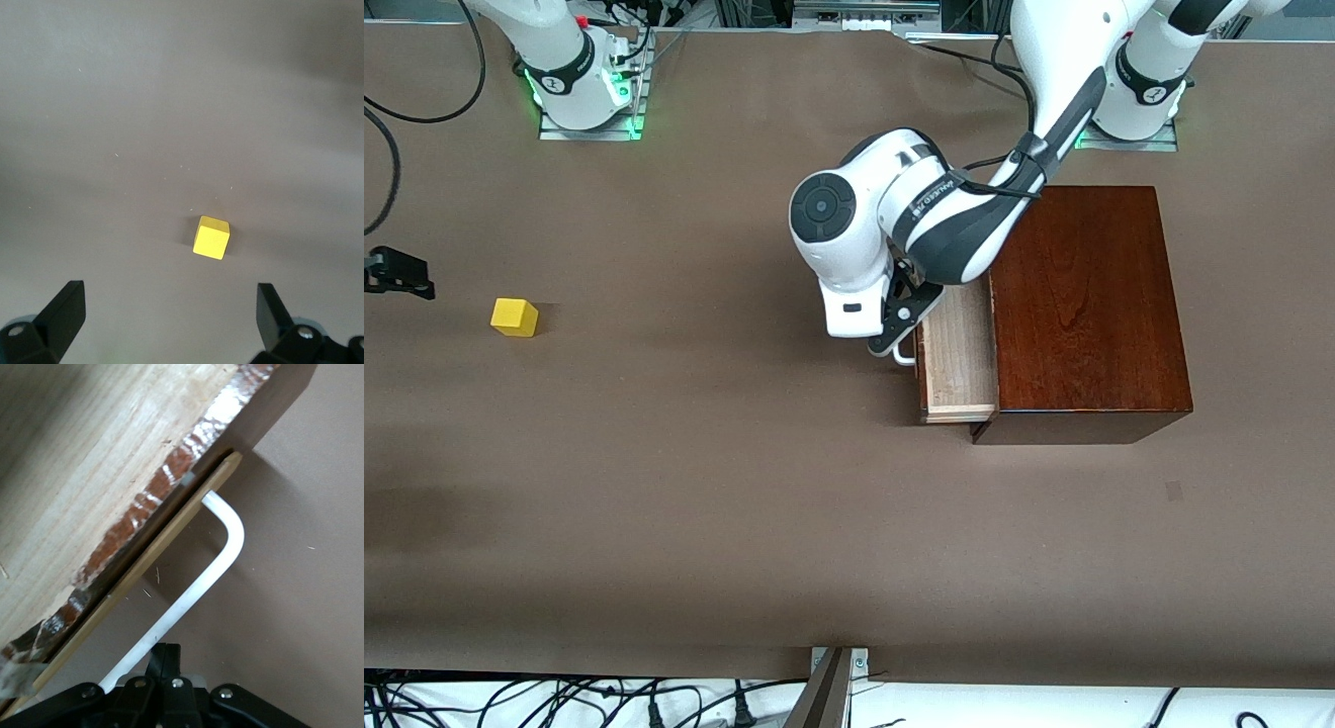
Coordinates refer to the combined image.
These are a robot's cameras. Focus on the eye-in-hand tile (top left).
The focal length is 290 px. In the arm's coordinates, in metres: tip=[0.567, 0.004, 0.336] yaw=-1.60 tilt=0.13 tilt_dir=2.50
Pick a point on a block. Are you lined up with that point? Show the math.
Block: at (211, 238)
Where the gripper would land: (200, 173)
Gap right in the image ≈ 0.019 m
Gap up in the image ≈ -0.095 m
Image right, in the arm's axes = (cos(yaw), sin(yaw)) = (cos(-1.60), sin(-1.60)) = (-0.029, -1.000)
Image up, in the arm's axes = (-sin(yaw), cos(yaw)) = (1.000, -0.029)
Move = gap right × image right + gap up × image up = 0.019 × (-0.029, -1.000) + (-0.095) × (1.000, -0.029) = (-0.096, -0.016) m
New position = tip + move = (0.567, 0.004) + (-0.096, -0.016) = (0.471, -0.012) m
Length of the move = √((-0.096)² + (-0.016)²) = 0.097 m
Lined up (within 0.02 m)? 0.097 ≥ 0.02, so no
